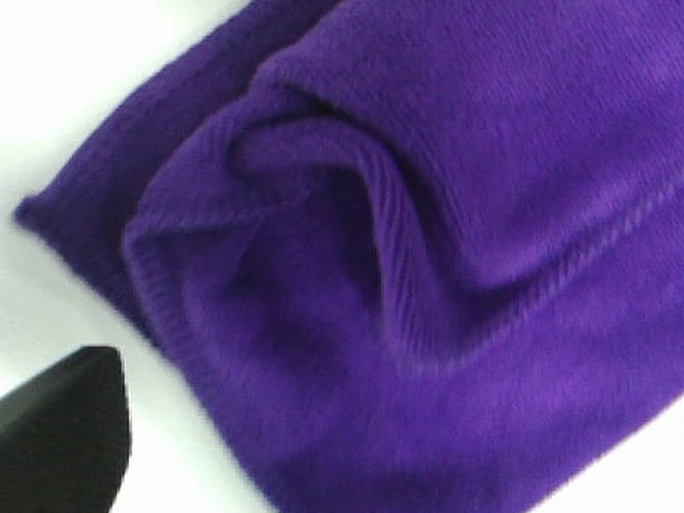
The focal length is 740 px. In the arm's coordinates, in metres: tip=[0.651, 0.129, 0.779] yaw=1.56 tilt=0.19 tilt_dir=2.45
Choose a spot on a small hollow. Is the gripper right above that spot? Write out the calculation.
Small hollow: at (333, 198)
Spot straight below the gripper: (381, 294)
Offset right in the picture ≈ -0.010 m
Offset up in the picture ≈ 0.020 m
Picture right, in the arm's axes = (cos(yaw), sin(yaw)) = (cos(1.56), sin(1.56)) = (0.011, 1.000)
Picture up, in the arm's axes = (-sin(yaw), cos(yaw)) = (-1.000, 0.011)
Move = offset right × picture right + offset up × picture up = -0.010 × (0.011, 1.000) + 0.020 × (-1.000, 0.011) = (-0.020, -0.010) m
Goal = tip + move = (0.651, 0.129) + (-0.020, -0.010) = (0.631, 0.119) m
Length of the move = √((-0.020)² + (-0.010)²) = 0.022 m
Lined up (within 0.02 m)? 0.022 ≥ 0.02, so no
